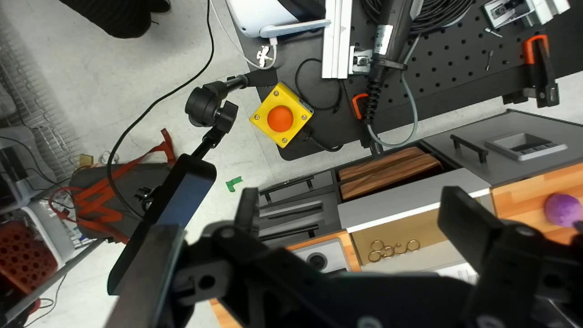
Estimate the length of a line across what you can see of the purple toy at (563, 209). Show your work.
Actual size ≈ 7.2 cm
Edges: (563, 193), (563, 227)
Apparent size = 227 - 193 = 34 px
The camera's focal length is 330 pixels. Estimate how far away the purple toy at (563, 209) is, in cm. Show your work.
Depth = focal length × actual size / apparent size = 330 × 7.2 / 34 = 69.9 cm
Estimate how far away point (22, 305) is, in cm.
111.4
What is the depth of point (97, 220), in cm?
139.5
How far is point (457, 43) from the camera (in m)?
0.561
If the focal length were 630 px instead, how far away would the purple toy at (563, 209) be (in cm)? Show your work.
Depth = focal length × actual size / apparent size = 630 × 7.2 / 34 = 133.4 cm
